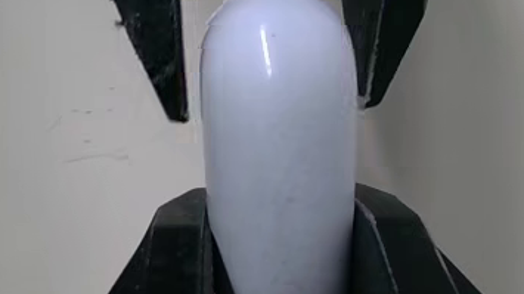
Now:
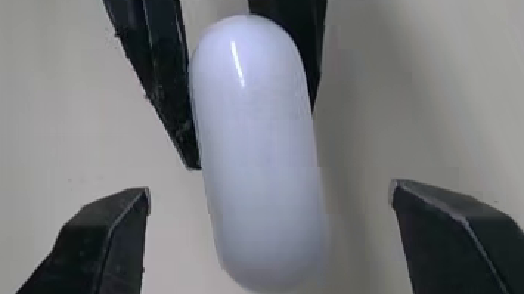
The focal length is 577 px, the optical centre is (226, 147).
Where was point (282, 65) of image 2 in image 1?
moved
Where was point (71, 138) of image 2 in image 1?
[80, 47]
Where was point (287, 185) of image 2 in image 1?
moved
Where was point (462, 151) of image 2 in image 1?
out of view
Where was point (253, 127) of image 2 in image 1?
moved
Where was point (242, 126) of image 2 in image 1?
moved
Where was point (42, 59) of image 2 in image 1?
out of view
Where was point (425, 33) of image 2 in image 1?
out of view
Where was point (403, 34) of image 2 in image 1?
out of view
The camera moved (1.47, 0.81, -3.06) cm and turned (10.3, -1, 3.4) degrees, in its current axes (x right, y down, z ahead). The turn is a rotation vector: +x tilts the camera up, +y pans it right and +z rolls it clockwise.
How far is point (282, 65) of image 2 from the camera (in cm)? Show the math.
In image 1: it moved, so can't triangulate
Depth ≈ 10.4 cm
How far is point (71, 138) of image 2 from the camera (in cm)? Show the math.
In image 1: (80, 47)
Lens distortion: small
Corrected for the turn = (80, 47) rotated by (-10.3, 1, -3.4) degrees = (90, 160)
Parallax in y = 160 - 138 = 22 px
Pixels from centre = 160 - 147 = 13 px
Depth = (focal length · move down - pixels from centre · move ahead) / parallax = (577 · 0.81 - 13 · (-3.06)) / 22 = (467.37 - (-39.78)) / 22 = 507.15 / 22 = 23.1 cm
